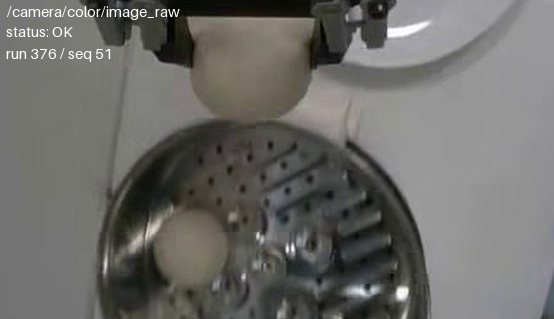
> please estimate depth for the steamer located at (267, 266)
around 41.8 cm
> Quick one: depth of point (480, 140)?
around 49.5 cm
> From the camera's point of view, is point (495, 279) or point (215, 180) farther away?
point (495, 279)
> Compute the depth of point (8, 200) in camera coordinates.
around 46.6 cm
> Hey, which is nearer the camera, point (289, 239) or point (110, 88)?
point (289, 239)
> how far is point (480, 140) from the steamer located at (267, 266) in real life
around 28.8 cm
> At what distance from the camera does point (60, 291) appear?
around 59.0 cm
